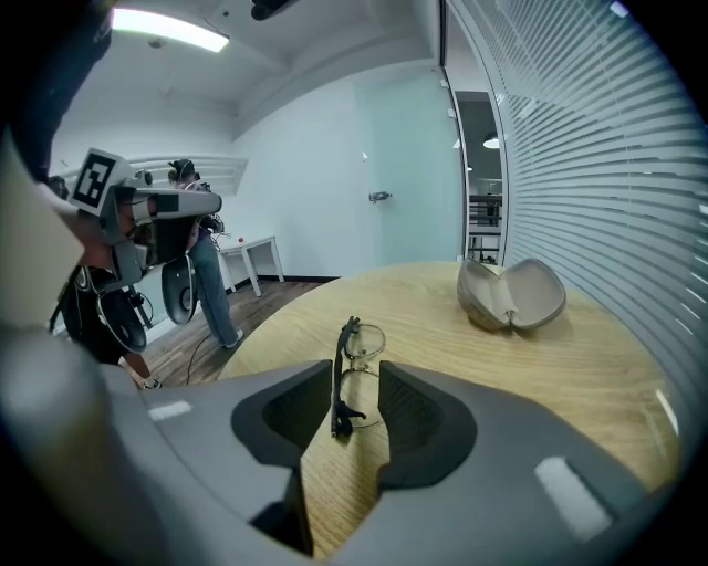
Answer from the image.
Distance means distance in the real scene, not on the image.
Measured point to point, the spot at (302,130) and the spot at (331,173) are 72 cm apart.
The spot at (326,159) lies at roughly 163 cm from the camera.
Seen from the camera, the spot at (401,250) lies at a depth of 171 cm.
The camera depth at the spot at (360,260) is 196 cm.
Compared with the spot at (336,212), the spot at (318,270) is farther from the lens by 42 cm.
